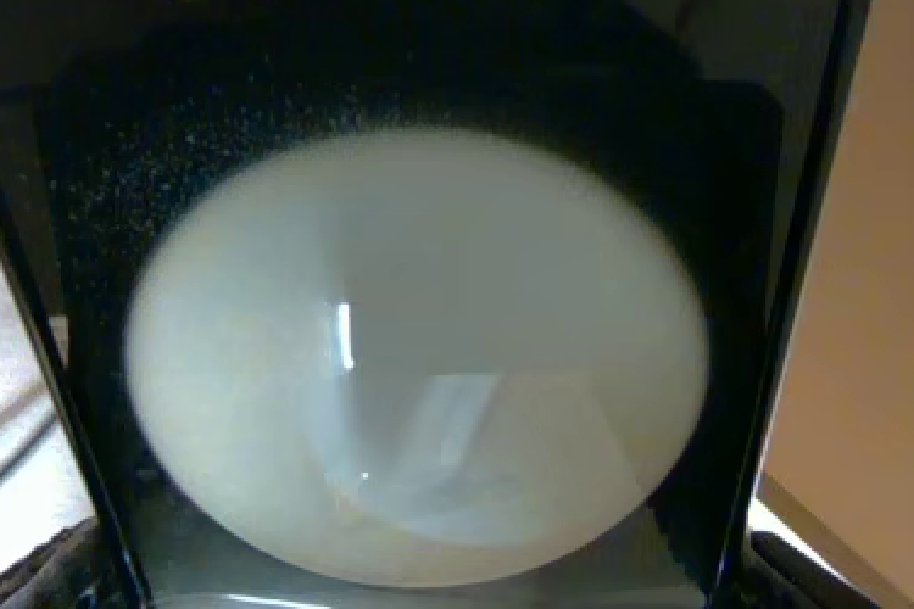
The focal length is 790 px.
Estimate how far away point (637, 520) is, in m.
0.084
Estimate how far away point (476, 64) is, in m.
0.062
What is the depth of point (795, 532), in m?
0.896
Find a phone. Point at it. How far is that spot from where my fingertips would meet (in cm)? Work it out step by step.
Where the fingertips would meet: at (434, 569), depth ≈ 9.5 cm
Phone: at (396, 108), depth ≈ 6.4 cm
Forward = object depth - fingertip depth = 6.4 - 9.5 = -3.1 cm
Right of the fingertips ≈ -0.3 cm
Down from the fingertips ≈ -4.8 cm
Straight-line distance = √(forward² + right² + down²) = √((-3.1)² + (-0.3)² + (-4.8)²) = 5.7 cm
